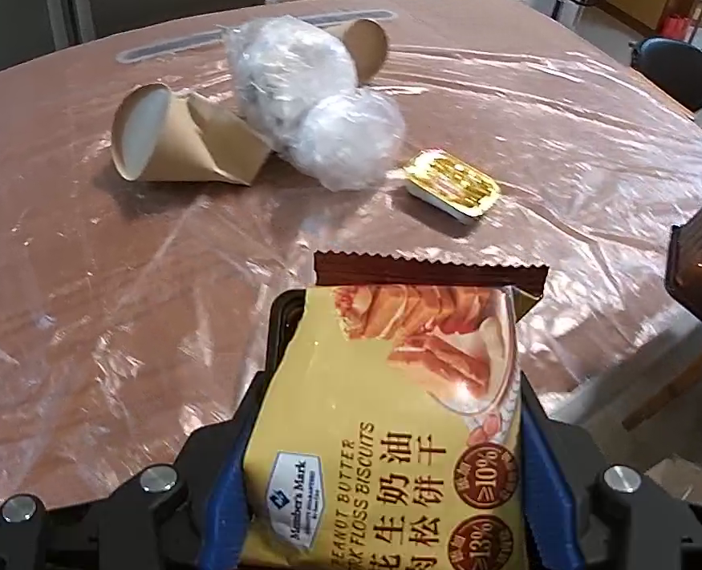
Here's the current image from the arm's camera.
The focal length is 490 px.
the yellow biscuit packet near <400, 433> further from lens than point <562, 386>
No.
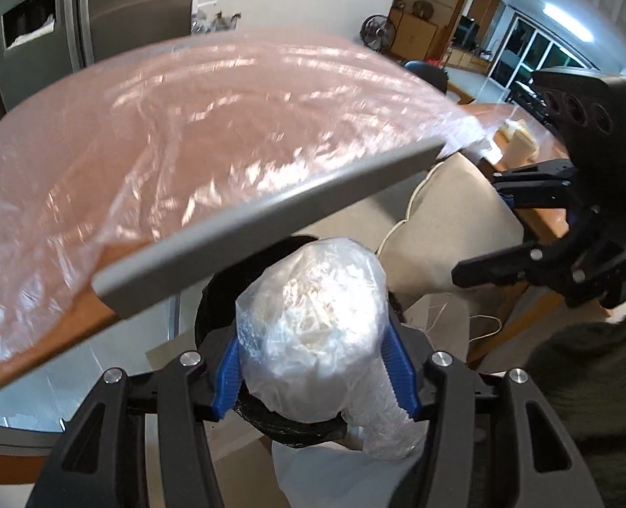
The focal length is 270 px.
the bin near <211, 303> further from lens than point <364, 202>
No.
